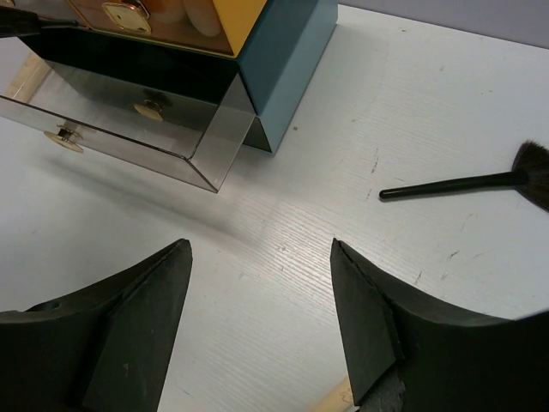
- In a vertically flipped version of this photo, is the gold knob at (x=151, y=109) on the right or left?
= left
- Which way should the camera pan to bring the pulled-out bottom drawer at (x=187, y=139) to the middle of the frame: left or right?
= left
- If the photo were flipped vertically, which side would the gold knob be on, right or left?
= left
